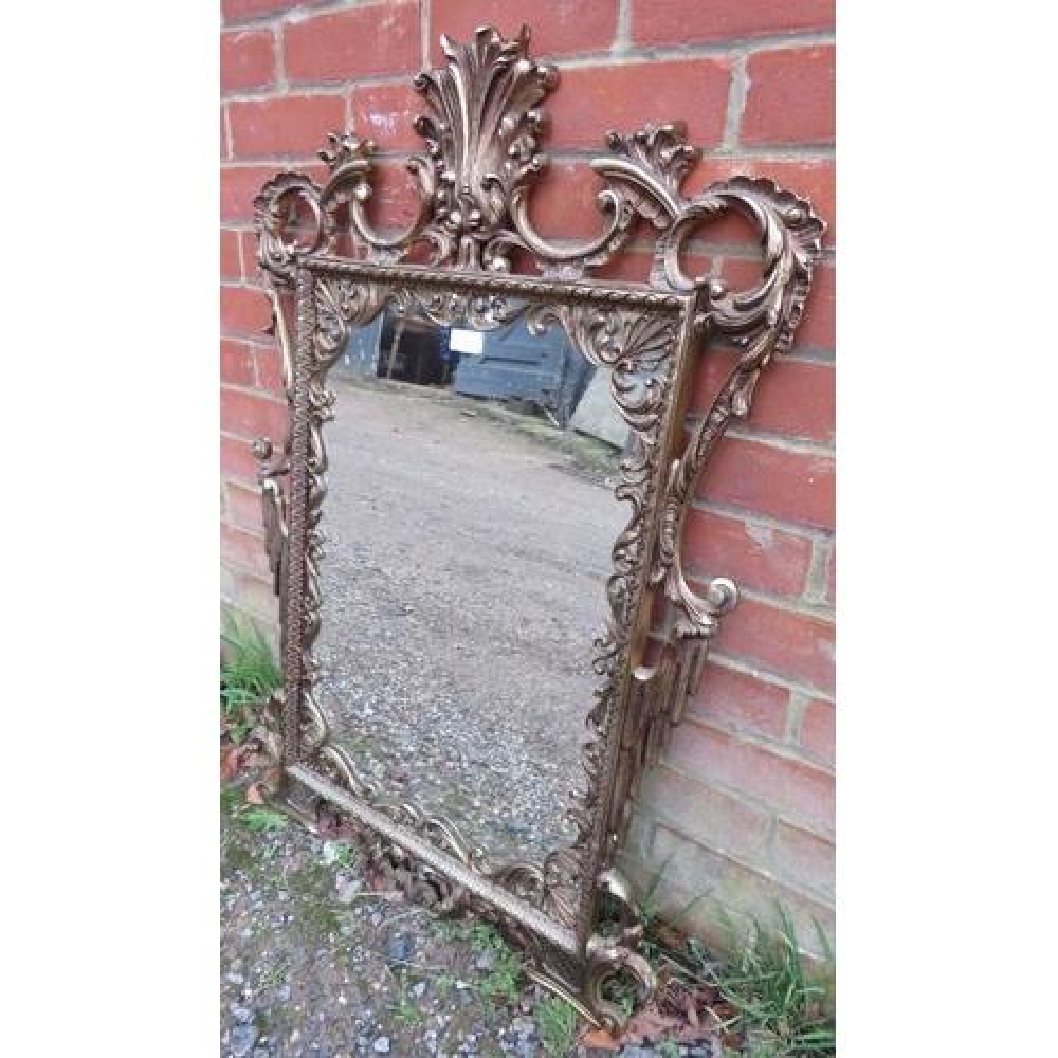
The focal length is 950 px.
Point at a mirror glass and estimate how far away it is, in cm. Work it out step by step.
Position in the image: (466, 568)
Edge pixels: (462, 326), (491, 860)
Size in pixels = √((491 − 462)² + (860 − 326)²) = 535 px
Actual size ≈ 52.2 cm
Distance from the camera = focal length × actual size ÷ size in pixels = 950 × 52.2 ÷ 535 = 92.7 cm
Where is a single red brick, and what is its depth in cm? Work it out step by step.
Position in the image: (640, 102)
Edge pixels: (549, 113), (728, 89)
Size in pixels = √((728 − 549)² + (113 − 89)²) = 181 px
Actual size ≈ 14.4 cm
Distance from the camera = focal length × actual size ÷ size in pixels = 950 × 14.4 ÷ 181 = 75.6 cm
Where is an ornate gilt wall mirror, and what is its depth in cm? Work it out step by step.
Position in the image: (432, 443)
Edge pixels: (517, 37), (534, 968)
Size in pixels = √((534 − 517)² + (968 − 37)²) = 931 px
Actual size ≈ 87.3 cm
Distance from the camera = focal length × actual size ÷ size in pixels = 950 × 87.3 ÷ 931 = 89.1 cm
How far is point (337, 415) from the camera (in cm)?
97.3
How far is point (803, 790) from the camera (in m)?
0.850
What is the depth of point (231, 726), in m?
1.283
